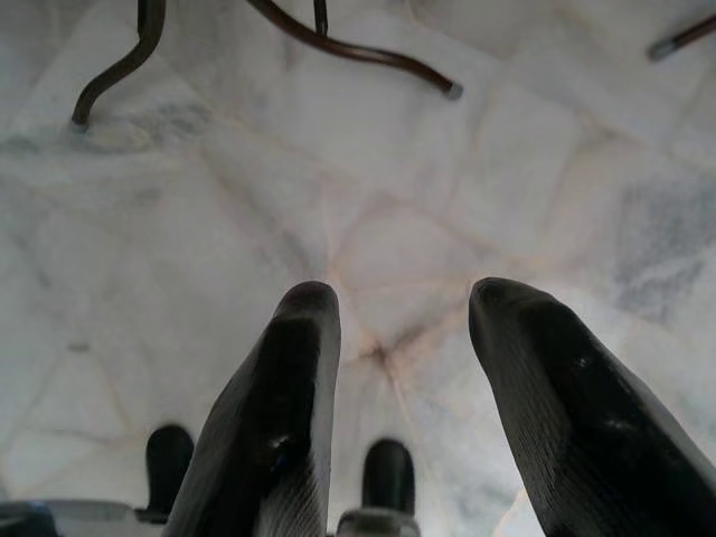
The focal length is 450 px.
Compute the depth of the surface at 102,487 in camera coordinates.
65.6 centimetres

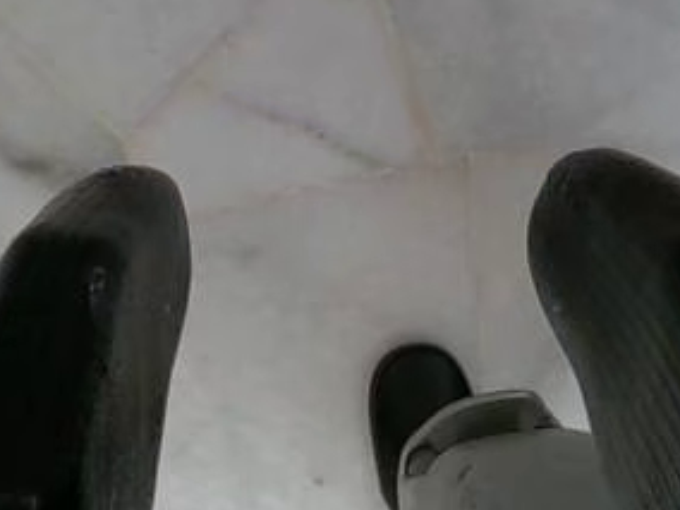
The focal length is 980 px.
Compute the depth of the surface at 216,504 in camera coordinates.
67.9 centimetres

